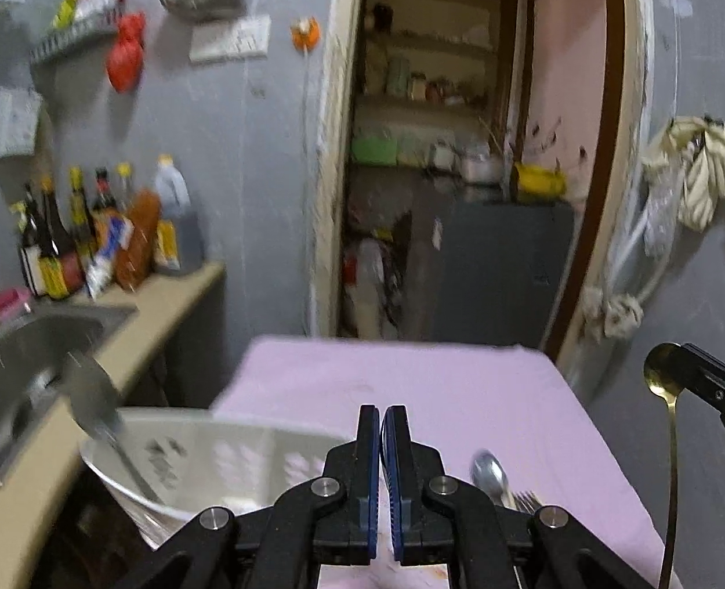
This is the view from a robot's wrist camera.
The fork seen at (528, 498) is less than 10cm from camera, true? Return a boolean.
false
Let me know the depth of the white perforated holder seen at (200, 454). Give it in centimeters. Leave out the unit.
22.0
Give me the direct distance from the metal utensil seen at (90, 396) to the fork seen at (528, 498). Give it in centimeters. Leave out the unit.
38.6
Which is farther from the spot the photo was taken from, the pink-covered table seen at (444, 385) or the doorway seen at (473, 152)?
doorway
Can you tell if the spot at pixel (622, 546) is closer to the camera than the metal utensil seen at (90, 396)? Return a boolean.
false
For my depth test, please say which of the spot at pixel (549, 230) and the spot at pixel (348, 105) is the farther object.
spot at pixel (549, 230)
